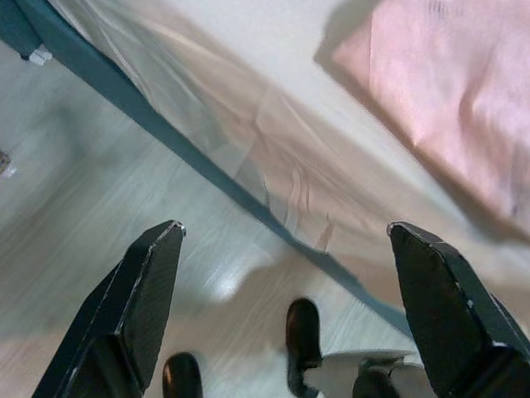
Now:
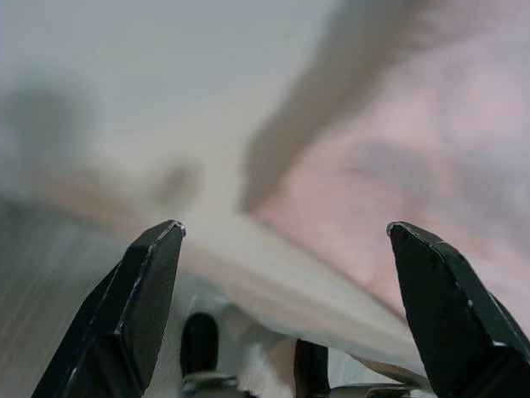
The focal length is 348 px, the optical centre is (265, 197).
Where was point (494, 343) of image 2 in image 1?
on the gripper
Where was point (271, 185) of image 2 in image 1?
[344, 39]
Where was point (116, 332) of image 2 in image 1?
on the gripper
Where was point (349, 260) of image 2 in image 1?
[399, 112]
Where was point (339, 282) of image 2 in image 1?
[387, 129]
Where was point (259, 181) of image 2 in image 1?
[334, 34]
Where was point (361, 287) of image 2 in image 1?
[405, 138]
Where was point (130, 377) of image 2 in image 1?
on the gripper
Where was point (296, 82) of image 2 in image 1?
out of view
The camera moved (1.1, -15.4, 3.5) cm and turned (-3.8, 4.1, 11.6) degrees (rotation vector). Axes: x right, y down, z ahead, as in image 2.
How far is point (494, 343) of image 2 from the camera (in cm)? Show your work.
Match in image 1: it moves with the camera, so can't triangulate
Depth ≈ 6.4 cm
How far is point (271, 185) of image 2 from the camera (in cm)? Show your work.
Match in image 1: (344, 39)
Lens distortion: small
Corrected for the turn = (344, 39) rotated by (3.8, -4.1, -11.6) degrees = (284, 2)
Parallax in y = 2 - 185 = -183 px
Pixels from centre = 2 - 197 = -195 px
Depth = (focal length × move down - pixels from centre × move ahead) / parallax = (348 × (-15.4) - (-195) × 3.5) / (-183) = (-5359.2 - (-682.5)) / (-183) = -4676.7 / (-183) = 25.6 cm
